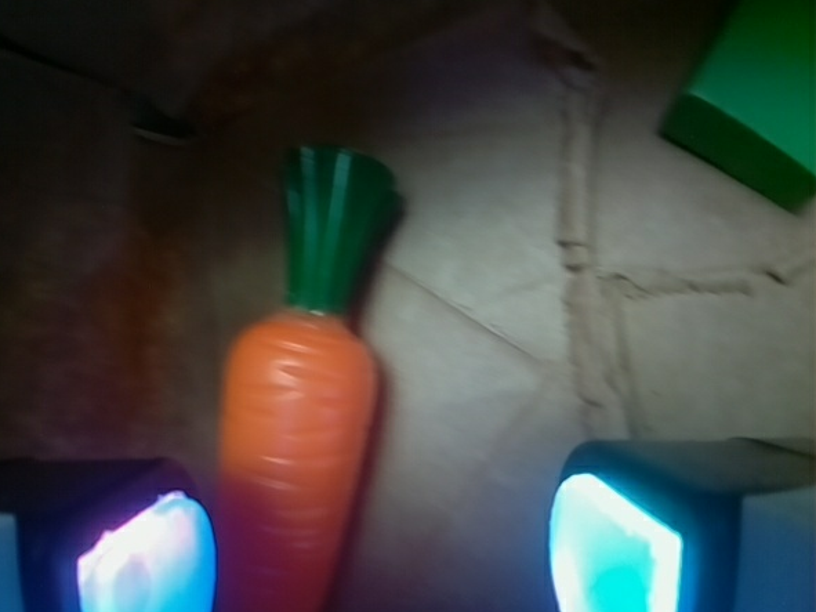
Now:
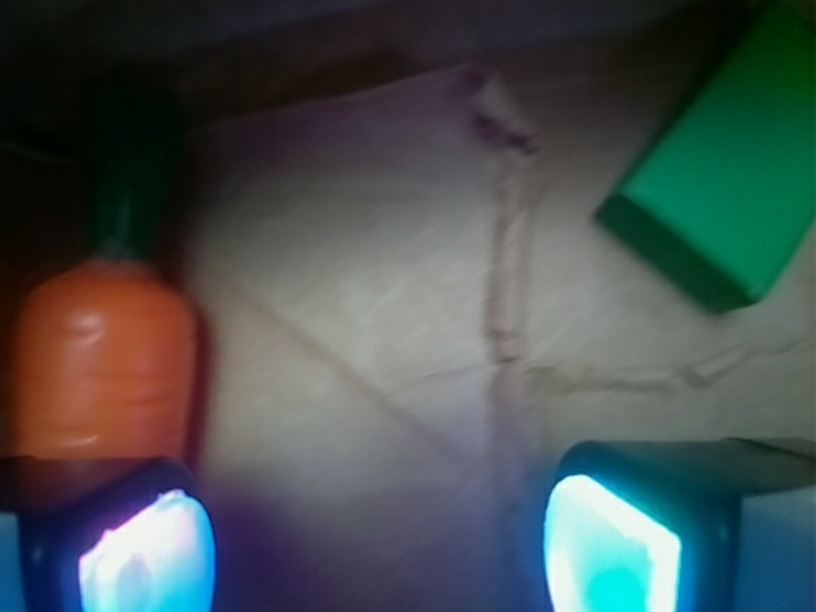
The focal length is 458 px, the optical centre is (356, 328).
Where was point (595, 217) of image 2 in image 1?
[661, 129]
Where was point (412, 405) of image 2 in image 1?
[490, 317]
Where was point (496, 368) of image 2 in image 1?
[568, 276]
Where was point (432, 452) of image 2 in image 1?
[512, 358]
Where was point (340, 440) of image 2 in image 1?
[426, 352]
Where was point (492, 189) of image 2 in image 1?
[557, 112]
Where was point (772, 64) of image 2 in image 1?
out of view
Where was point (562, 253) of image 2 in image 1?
[631, 165]
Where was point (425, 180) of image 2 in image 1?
[493, 111]
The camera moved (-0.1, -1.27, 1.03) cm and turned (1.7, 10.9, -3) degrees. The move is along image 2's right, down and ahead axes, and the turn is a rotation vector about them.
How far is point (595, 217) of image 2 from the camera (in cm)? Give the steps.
Match in image 1: (661, 129)
Lens distortion: too large to triangulate
Estimated depth: about 8.4 cm
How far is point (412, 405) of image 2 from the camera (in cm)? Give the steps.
Match in image 1: (490, 317)
Lens distortion: small
Without the rotation = (490, 317) rotated by (-1.7, -10.9, 3) degrees = (399, 335)
Disparity in y = 335 - 405 = -70 px
Pixels from centre = 335 - 328 = 7 px
Depth = (focal length * move down - pixels from centre * move ahead) / disparity = (458 * (-1.27) - 7 * 1.03) / (-70) = (-581.66 - 7.21) / (-70) = -588.87 / (-70) = 8.4 cm
